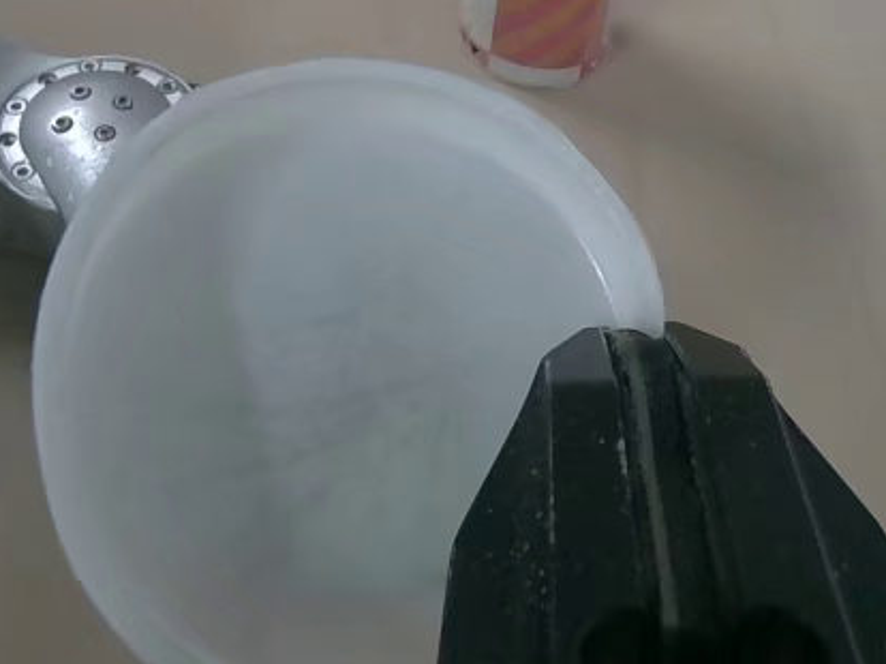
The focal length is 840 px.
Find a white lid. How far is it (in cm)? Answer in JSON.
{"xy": [315, 283], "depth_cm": 10.8}
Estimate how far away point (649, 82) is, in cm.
35.7
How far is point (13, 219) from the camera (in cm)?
24.1
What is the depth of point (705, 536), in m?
0.061
